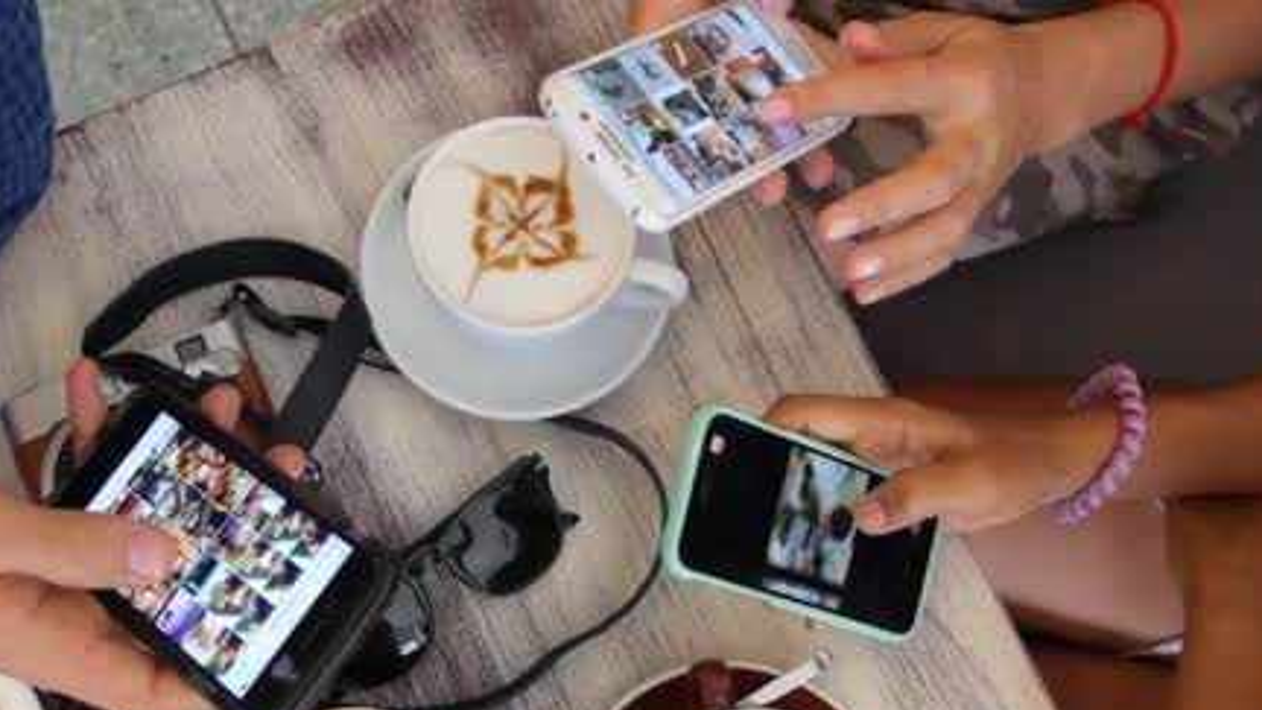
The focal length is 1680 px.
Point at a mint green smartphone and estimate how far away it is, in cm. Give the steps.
Pixel: (793, 527)
Endpoints: (682, 460), (921, 603)
Apparent size = √((921 - 682)² + (603 - 460)²) = 279 px
Physical size ≈ 12.3 cm
Distance = focal length · physical size / apparent size = 1680 · 12.3 / 279 = 74.1 cm
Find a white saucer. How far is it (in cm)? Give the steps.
Pixel: (486, 352)
Endpoints: (360, 281), (626, 378)
Apparent size = √((626 - 360)² + (378 - 281)²) = 283 px
Physical size ≈ 13.4 cm
Distance = focal length · physical size / apparent size = 1680 · 13.4 / 283 = 79.5 cm
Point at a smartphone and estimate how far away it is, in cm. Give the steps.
Pixel: (232, 565)
Endpoints: (118, 413), (328, 688)
Apparent size = √((328 - 118)² + (688 - 413)²) = 346 px
Physical size ≈ 14.8 cm
Distance = focal length · physical size / apparent size = 1680 · 14.8 / 346 = 71.9 cm
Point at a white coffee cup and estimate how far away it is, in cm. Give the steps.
Pixel: (524, 235)
Endpoints: (416, 176), (670, 305)
Apparent size = √((670 - 416)² + (305 - 176)²) = 285 px
Physical size ≈ 13.3 cm
Distance = focal length · physical size / apparent size = 1680 · 13.3 / 285 = 78.4 cm
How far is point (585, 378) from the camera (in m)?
0.788
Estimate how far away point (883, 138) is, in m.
0.981
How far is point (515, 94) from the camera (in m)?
0.834
